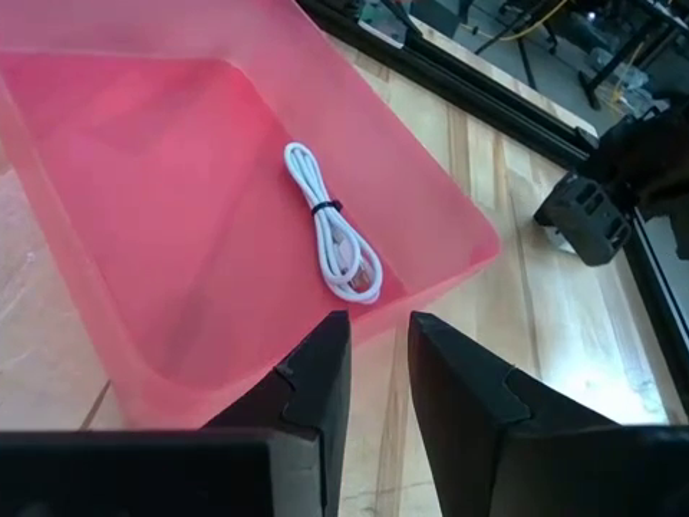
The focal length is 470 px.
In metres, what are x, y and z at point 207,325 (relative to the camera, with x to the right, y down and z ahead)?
(-0.062, 0.030, 0.212)

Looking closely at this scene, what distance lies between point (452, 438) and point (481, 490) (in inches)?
0.45

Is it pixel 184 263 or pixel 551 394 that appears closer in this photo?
pixel 551 394

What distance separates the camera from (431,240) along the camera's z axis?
0.27 metres

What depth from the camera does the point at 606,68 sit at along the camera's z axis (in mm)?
3669

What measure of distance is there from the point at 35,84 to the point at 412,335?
10.36 inches

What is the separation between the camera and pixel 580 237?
1.033 ft

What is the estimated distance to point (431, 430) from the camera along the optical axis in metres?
0.09

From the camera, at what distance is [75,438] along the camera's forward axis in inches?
1.39

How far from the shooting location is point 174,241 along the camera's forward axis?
0.23 metres

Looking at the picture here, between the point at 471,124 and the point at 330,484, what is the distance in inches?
18.30

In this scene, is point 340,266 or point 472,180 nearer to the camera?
point 340,266

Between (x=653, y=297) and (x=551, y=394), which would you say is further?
(x=653, y=297)

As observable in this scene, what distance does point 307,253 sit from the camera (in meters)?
0.27

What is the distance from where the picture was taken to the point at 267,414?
0.06m

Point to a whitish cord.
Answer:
[335,229]

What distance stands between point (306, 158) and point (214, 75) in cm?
10.6

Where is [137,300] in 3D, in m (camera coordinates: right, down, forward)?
(-0.090, 0.018, 0.203)
